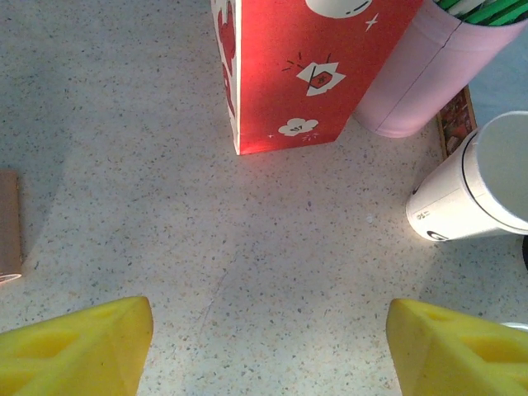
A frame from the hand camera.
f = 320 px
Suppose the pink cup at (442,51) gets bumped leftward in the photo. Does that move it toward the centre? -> yes
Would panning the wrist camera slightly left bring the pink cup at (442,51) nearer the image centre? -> no
